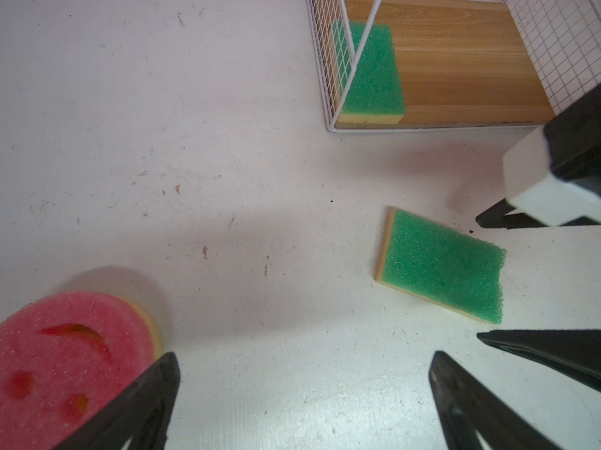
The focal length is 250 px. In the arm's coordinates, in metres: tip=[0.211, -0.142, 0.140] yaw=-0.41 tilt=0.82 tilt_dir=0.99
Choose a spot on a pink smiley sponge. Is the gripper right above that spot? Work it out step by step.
Pink smiley sponge: at (54, 374)
Spot straight below the gripper: (276, 339)
Error right in the image ≈ -0.140 m
Error up in the image ≈ -0.015 m
Image right, in the arm's axes = (cos(yaw), sin(yaw)) = (cos(-0.41), sin(-0.41)) = (0.917, -0.399)
Image up, in the arm's axes = (-sin(yaw), cos(yaw)) = (0.399, 0.917)
Move = error right * image right + error up * image up = -0.140 * (0.917, -0.399) + (-0.015) * (0.399, 0.917) = (-0.134, 0.042) m
Goal = tip + move = (0.211, -0.142) + (-0.134, 0.042) = (0.077, -0.100) m
Distance to move = sqrt((-0.134)^2 + 0.042^2) = 0.140 m
Lined up (within 0.02 m)? 0.140 >= 0.02, so no
